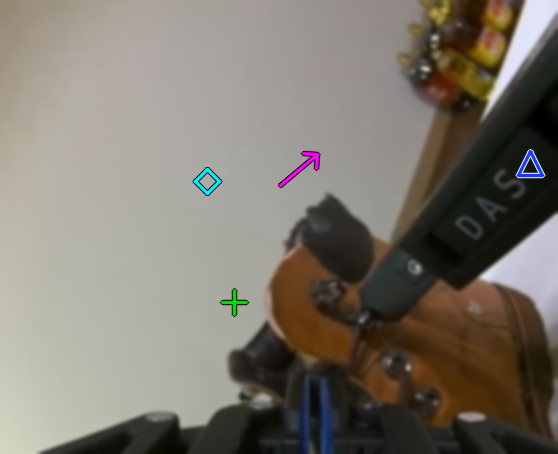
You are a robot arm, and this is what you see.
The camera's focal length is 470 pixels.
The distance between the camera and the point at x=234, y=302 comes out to 1.79 metres.
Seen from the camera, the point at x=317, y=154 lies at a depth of 1.80 metres.
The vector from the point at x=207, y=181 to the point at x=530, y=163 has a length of 1.68 metres.
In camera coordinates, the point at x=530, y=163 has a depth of 0.10 metres.
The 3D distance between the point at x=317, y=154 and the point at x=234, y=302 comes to 0.66 metres.
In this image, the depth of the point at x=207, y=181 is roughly 1.74 metres.
